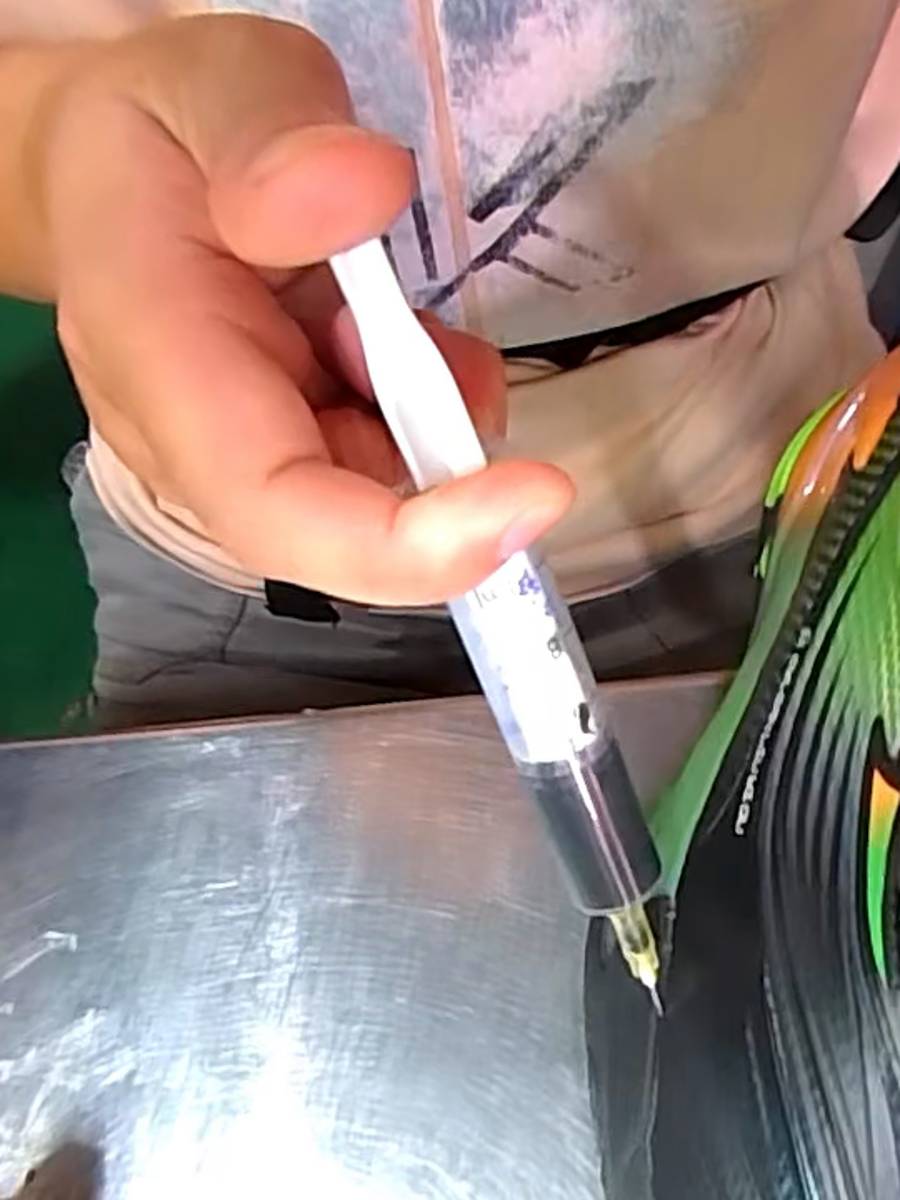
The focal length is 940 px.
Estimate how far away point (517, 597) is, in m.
0.138
